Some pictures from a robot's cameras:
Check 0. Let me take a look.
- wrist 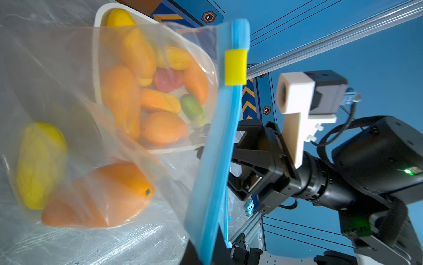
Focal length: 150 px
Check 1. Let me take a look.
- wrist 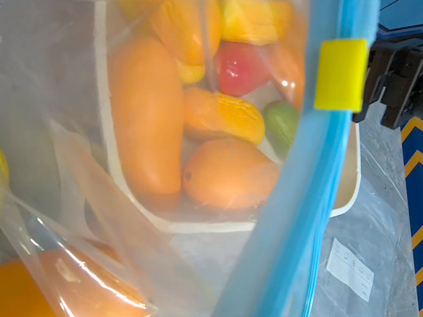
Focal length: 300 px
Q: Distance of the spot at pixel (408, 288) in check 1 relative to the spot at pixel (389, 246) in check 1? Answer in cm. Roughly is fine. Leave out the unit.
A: 11
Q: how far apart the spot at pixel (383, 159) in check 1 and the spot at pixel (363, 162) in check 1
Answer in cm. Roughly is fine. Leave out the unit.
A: 8
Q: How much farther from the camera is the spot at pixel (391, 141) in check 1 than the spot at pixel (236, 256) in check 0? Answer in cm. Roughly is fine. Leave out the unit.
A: 11
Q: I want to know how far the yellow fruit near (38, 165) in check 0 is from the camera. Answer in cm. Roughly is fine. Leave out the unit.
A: 19
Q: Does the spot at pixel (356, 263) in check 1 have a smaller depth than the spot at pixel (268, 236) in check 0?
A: yes
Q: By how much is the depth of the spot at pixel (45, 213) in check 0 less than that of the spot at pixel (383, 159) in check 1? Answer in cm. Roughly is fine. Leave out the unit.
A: 45
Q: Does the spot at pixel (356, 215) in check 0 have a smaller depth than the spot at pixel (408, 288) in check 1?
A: yes
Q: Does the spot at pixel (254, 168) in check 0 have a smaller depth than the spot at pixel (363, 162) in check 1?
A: yes
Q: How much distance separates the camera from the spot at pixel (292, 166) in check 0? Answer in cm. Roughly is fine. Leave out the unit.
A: 16
